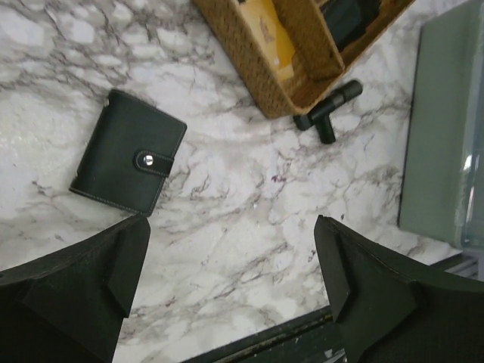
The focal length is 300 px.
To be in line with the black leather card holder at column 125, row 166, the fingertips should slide 10.6 centimetres left.
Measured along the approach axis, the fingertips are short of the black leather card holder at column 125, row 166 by 11.2 centimetres.
